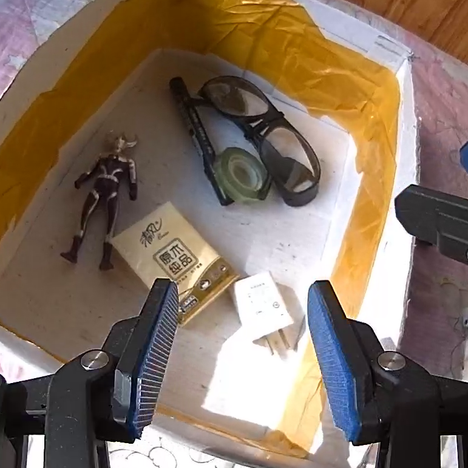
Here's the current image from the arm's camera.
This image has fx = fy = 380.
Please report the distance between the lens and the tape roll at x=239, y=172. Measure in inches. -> 11.8 inches
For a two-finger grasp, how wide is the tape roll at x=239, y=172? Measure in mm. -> 48 millimeters
